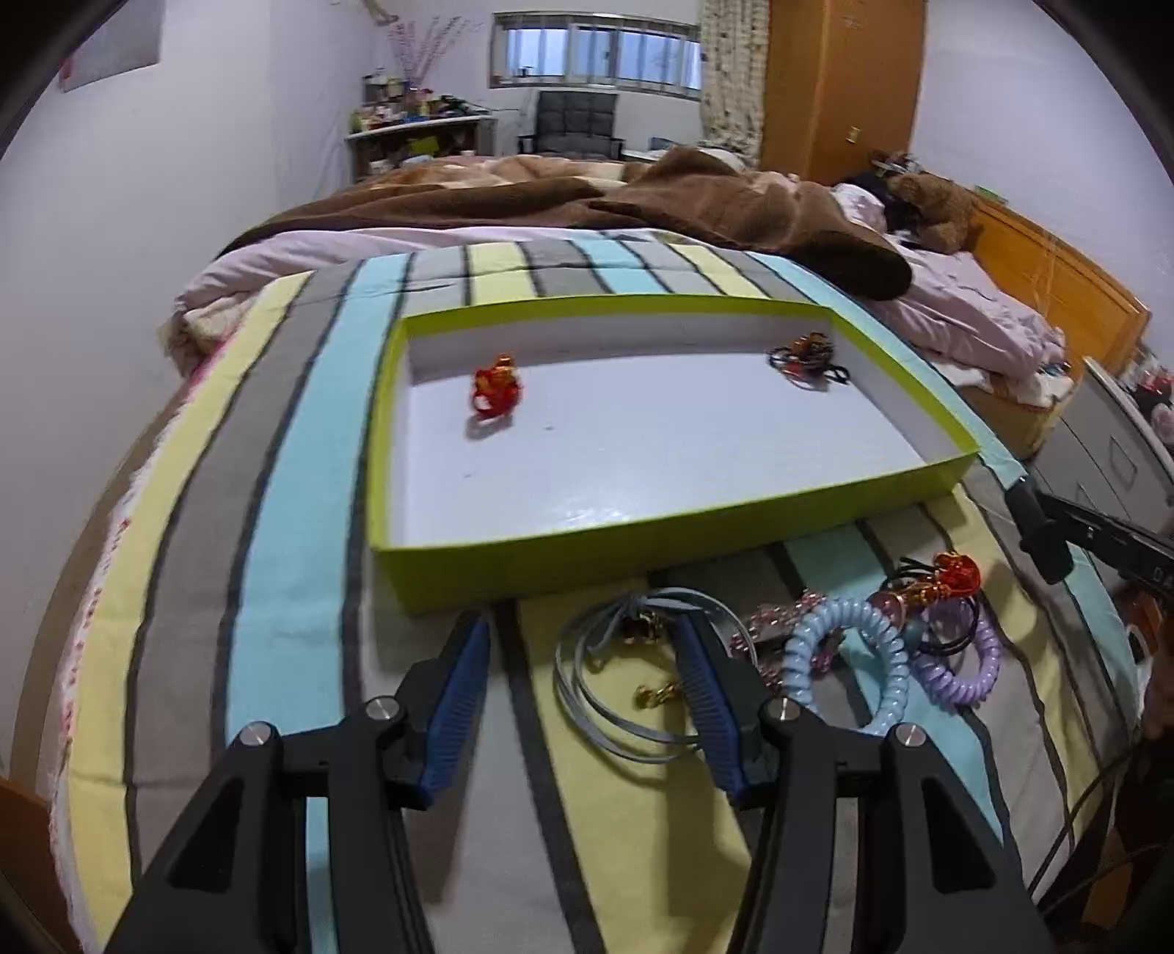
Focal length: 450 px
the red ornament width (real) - 0.02 m
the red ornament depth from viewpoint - 0.19 m
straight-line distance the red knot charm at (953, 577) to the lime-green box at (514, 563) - 0.17 m
